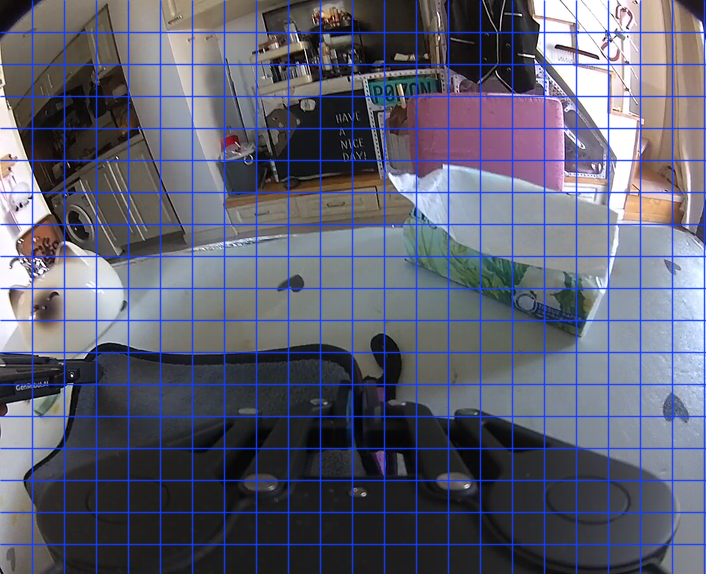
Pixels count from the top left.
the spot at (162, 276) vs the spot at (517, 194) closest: The spot at (517, 194).
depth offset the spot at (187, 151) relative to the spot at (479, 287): 1416 mm.
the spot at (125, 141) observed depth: 1612 mm.
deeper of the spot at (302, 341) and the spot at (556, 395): The spot at (302, 341).
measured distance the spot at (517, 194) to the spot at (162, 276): 422 mm.
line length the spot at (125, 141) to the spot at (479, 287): 2449 mm.
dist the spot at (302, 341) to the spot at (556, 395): 194 mm.
